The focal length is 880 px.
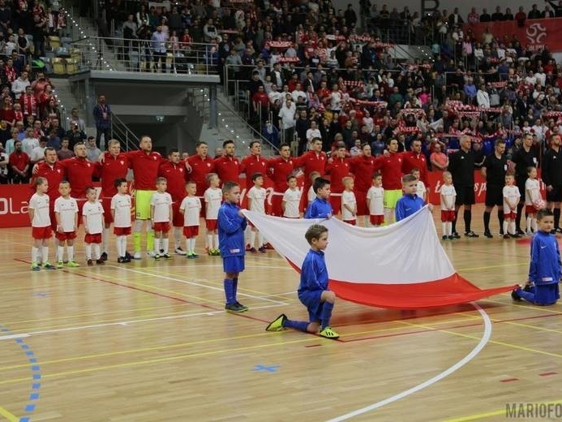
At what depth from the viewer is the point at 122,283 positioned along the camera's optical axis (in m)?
14.2

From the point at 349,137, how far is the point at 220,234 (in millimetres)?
18129

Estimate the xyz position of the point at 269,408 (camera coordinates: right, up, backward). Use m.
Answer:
(-0.09, -1.57, -6.98)

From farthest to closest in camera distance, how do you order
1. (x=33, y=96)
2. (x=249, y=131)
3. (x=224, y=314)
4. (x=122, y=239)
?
(x=249, y=131)
(x=33, y=96)
(x=122, y=239)
(x=224, y=314)

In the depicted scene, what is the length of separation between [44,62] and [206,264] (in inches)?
580

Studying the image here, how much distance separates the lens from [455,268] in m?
15.3

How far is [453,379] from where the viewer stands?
7.74 m

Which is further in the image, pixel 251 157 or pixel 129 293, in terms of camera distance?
pixel 251 157

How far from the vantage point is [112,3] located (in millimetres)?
31235

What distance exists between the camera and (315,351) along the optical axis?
896cm

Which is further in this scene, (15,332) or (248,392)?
(15,332)

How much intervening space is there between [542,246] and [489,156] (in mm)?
9106

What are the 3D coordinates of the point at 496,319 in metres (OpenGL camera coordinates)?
(2.58, -1.30, -10.55)

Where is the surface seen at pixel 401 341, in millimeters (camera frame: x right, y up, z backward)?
(1281, -1390, -9405)

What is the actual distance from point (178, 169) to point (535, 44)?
94.9 feet

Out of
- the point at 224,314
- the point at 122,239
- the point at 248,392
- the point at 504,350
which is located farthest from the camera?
the point at 122,239

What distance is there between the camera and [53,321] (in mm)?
10939

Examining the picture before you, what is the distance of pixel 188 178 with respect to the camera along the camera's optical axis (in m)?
18.3

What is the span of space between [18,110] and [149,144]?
921cm

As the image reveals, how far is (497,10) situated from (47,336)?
3695 centimetres

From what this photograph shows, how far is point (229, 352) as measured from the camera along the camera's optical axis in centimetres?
902

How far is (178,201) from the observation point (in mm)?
17854

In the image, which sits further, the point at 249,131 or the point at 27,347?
the point at 249,131
